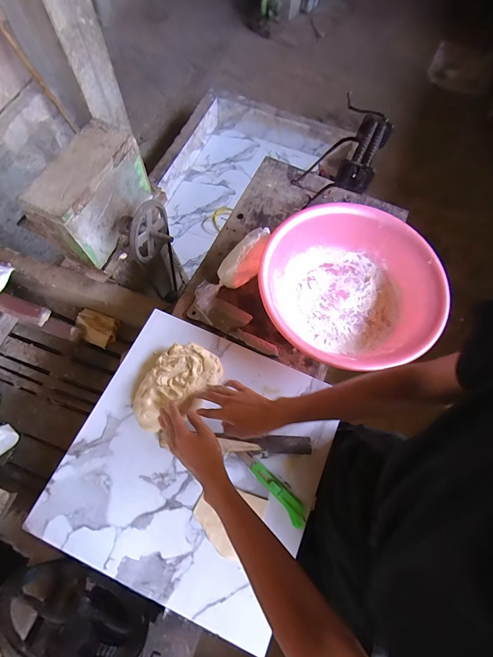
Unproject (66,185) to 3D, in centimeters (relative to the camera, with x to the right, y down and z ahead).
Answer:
(-47.4, -37.8, 78.2)

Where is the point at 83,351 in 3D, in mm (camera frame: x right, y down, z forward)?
(-596, 83, 1079)

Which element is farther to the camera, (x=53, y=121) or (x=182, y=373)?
(x=53, y=121)

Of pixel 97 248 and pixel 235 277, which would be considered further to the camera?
pixel 97 248

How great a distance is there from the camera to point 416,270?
0.69 metres

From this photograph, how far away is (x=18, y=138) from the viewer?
1.34m

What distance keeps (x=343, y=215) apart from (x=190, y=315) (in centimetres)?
46.2

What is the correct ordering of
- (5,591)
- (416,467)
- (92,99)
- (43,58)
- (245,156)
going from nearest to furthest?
(416,467) → (5,591) → (43,58) → (92,99) → (245,156)

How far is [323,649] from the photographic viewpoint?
0.28 m

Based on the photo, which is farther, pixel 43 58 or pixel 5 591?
pixel 43 58

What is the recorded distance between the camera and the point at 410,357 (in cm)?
57.5

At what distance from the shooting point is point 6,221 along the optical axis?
53.26 inches

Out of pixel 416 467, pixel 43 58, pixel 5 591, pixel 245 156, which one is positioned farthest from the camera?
pixel 245 156

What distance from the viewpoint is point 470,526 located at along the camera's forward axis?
205 millimetres

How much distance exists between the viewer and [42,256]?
5.315ft

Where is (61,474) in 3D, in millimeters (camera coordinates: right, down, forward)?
(-368, 290, 588)

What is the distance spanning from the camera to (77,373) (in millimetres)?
1055

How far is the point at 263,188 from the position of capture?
89.1 centimetres

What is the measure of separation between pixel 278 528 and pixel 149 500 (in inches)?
10.07

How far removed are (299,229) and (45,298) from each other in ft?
3.32

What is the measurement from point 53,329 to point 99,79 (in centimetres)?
124.8

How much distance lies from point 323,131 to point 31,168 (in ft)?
5.48

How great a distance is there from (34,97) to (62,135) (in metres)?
0.16
